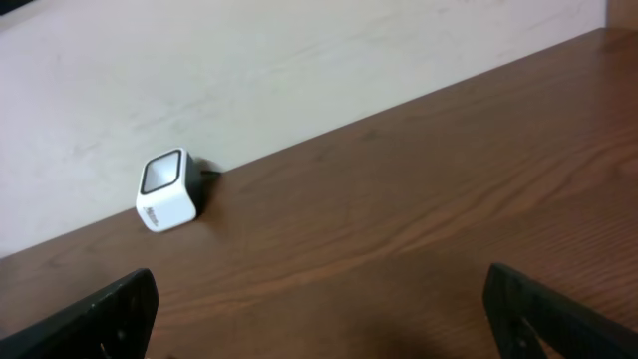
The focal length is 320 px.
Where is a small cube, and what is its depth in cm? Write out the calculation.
Pixel: (166, 189)
Endpoints: (137, 207), (201, 174)
Size in pixels = sqrt((201 - 137)^2 + (207 - 174)^2) = 72 px
Real size: about 11.9 cm
Distance from the camera = focal length * real size / size in pixels = 320 * 11.9 / 72 = 52.9 cm
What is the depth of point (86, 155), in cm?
59.9
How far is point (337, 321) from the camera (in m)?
0.277
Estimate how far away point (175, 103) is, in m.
0.566
